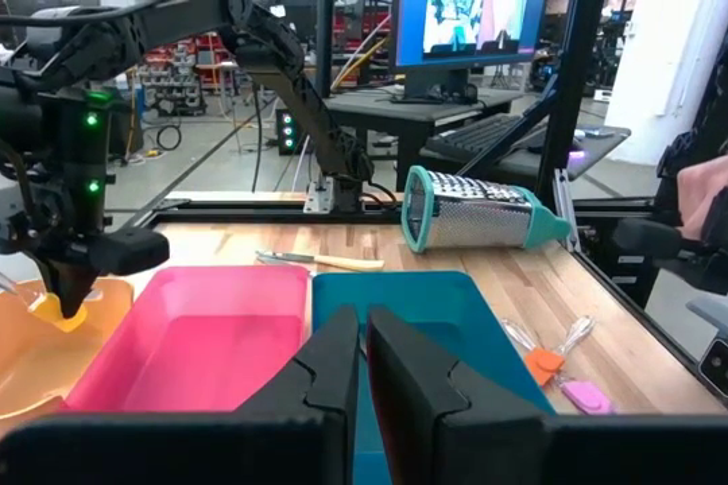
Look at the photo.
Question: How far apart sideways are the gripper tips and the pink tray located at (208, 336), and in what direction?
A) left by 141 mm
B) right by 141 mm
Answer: A)

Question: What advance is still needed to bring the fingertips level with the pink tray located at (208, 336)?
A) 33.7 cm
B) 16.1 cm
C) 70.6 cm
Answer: A)

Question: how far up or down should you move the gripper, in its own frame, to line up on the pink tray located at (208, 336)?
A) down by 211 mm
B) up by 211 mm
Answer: A)

